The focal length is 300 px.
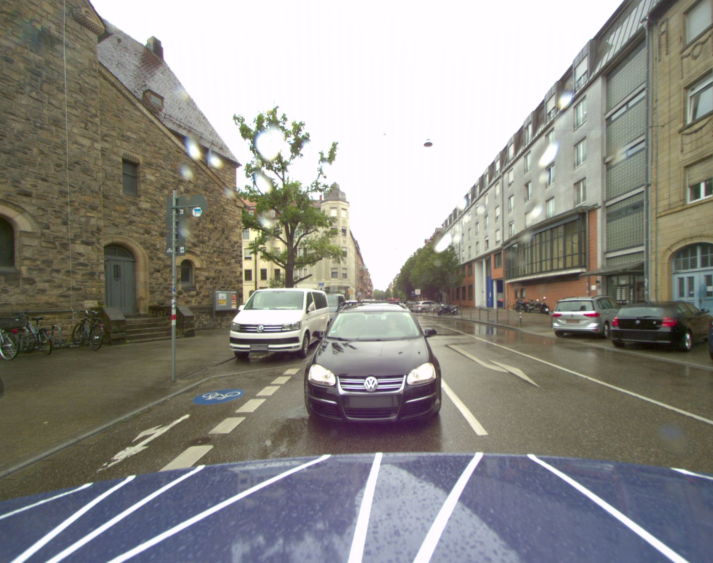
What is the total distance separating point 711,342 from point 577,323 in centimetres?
441

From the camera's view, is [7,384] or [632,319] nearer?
[7,384]

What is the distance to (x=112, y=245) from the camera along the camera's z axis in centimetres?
1213

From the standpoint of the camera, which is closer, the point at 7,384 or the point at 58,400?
the point at 58,400

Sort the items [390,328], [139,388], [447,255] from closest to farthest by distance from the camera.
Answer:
[390,328], [139,388], [447,255]

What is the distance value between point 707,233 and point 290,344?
1763 centimetres

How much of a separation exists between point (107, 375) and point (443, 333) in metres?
12.8

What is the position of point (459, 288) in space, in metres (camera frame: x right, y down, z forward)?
(18.73, 1.32, 51.51)

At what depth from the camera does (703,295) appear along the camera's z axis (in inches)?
471

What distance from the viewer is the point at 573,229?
65.3ft

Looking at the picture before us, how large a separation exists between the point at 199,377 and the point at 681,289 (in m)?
20.9

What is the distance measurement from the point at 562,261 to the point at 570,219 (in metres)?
3.69

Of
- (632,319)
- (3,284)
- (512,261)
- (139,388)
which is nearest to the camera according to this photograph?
(139,388)

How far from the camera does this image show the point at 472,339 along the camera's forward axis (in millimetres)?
12209

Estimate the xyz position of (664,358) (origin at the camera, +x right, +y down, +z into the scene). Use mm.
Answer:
(8654, 2139, 7440)

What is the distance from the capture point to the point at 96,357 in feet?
28.8

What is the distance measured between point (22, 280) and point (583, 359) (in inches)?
717

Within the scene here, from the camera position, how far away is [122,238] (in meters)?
12.4

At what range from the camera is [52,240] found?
9.87m

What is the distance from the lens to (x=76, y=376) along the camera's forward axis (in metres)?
6.74

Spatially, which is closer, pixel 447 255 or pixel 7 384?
pixel 7 384

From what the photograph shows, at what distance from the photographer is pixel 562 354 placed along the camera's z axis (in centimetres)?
1074

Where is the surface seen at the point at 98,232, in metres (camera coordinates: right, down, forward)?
(-8.52, -1.56, 10.84)
